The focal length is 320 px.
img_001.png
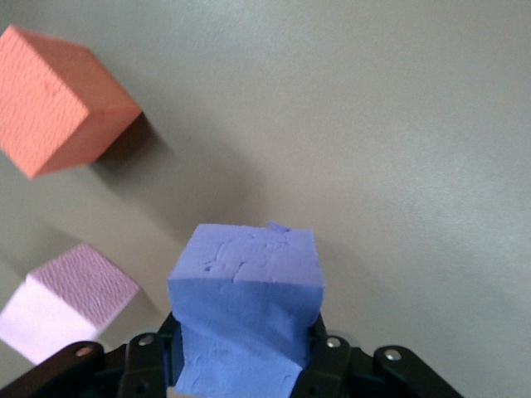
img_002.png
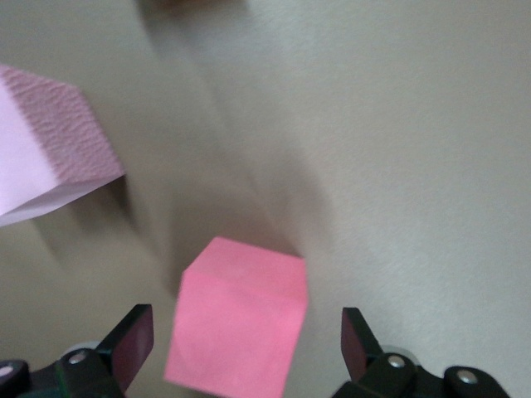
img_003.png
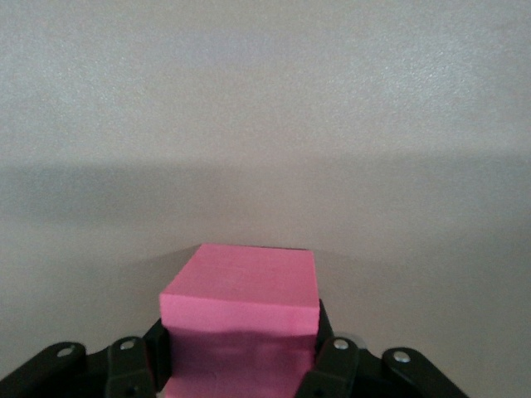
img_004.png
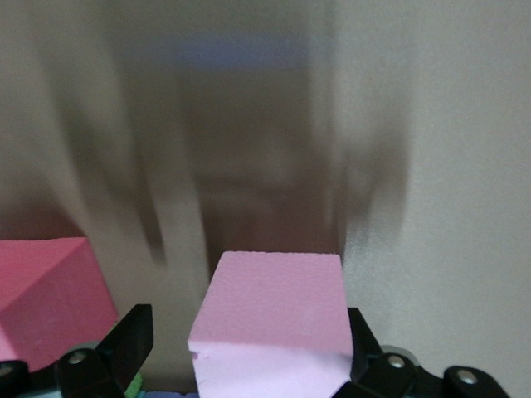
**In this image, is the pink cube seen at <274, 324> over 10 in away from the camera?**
No

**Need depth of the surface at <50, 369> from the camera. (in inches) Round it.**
Roughly 4 in

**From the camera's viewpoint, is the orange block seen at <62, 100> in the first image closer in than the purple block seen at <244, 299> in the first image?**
No

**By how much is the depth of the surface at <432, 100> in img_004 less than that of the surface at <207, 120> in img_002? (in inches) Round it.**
3 in

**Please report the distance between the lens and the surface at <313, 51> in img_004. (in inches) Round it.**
Roughly 5 in

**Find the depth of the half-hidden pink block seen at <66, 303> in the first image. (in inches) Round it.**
Roughly 8 in

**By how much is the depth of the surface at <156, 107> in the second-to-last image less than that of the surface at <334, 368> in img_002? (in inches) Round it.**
2 in

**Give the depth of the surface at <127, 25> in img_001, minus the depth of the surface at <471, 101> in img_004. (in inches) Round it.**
4 in

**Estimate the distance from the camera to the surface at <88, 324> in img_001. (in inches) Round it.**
Roughly 9 in

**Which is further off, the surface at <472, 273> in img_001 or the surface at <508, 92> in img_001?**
The surface at <472, 273> in img_001

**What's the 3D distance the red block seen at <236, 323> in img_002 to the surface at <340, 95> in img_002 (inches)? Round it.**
Roughly 5 in

